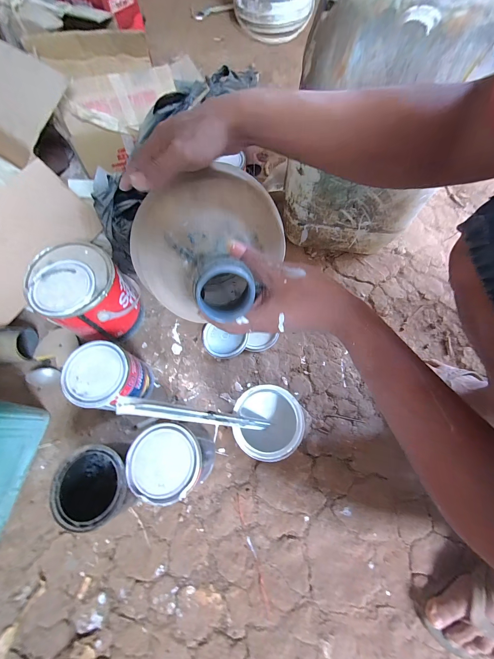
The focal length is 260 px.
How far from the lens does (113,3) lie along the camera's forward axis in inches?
31.24

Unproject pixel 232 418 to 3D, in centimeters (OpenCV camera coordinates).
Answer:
(-2.0, 12.7, 37.1)

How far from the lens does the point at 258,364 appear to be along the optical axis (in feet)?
1.852

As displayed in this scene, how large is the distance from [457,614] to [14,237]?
100.8 centimetres

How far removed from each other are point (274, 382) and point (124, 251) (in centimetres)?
44.8

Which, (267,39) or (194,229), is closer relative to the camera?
(194,229)

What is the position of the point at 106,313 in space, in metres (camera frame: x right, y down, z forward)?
(-0.252, -0.030, 0.469)

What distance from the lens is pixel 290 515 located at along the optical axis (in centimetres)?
46.4

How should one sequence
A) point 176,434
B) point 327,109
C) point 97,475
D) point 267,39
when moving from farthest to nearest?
point 267,39 > point 97,475 > point 176,434 > point 327,109

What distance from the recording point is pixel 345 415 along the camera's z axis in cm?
51.7

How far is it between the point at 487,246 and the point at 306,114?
0.683ft

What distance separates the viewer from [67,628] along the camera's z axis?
41.5cm

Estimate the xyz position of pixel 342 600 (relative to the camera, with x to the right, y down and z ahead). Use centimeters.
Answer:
(15.4, 43.8, 42.1)

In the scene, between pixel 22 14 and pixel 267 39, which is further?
pixel 267 39

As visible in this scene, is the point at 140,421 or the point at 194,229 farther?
the point at 140,421

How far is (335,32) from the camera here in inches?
11.97

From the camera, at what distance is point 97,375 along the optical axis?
0.429 metres

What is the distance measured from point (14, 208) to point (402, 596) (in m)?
1.003

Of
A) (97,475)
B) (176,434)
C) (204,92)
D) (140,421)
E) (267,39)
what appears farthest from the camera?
(267,39)

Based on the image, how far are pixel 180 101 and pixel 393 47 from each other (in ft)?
1.376

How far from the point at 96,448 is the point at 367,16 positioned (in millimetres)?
643

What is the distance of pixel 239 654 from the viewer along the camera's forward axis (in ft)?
1.334

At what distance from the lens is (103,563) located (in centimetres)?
44.6
